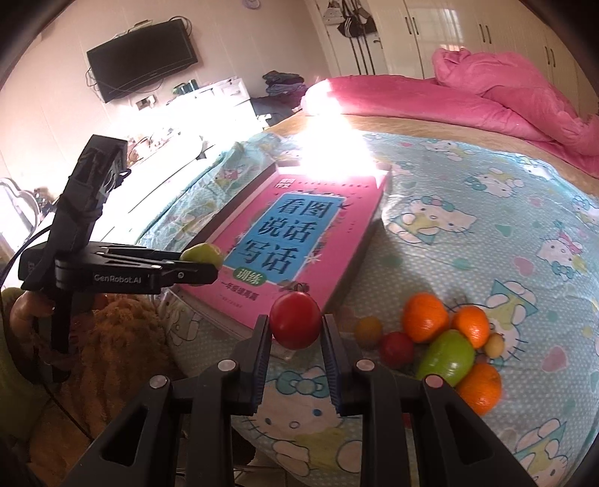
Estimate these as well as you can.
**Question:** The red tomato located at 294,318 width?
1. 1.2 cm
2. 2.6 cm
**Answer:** 2

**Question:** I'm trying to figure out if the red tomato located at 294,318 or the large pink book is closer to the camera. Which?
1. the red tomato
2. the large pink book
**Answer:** 1

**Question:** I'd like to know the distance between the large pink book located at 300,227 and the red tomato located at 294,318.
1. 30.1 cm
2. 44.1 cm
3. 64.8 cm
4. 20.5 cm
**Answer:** 4

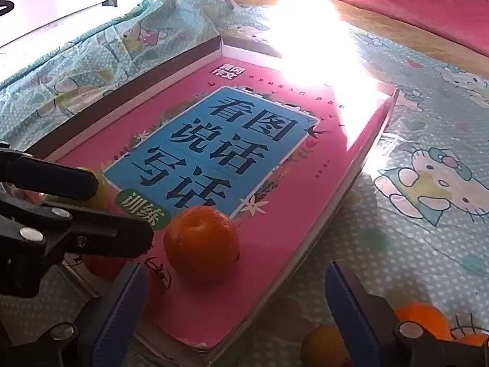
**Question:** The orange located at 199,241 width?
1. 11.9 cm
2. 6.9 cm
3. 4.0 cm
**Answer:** 3

